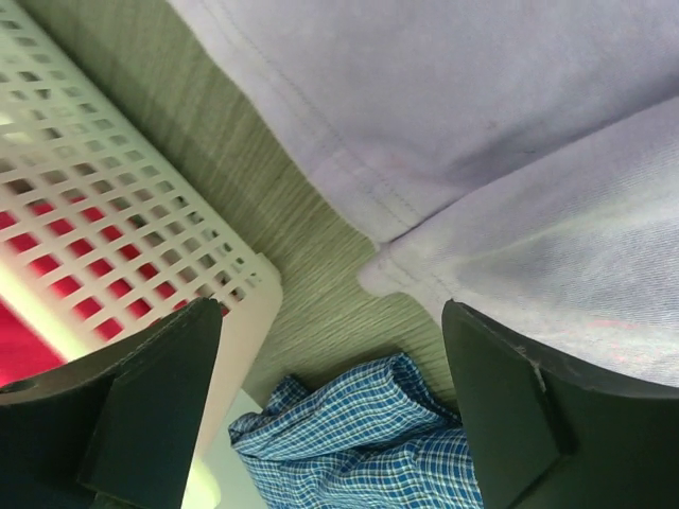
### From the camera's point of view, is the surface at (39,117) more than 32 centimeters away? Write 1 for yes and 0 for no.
0

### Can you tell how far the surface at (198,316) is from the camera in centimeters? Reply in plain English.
The surface at (198,316) sits about 12.5 centimeters away.

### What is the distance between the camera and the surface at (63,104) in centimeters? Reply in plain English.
I'd say 19.4 centimeters.

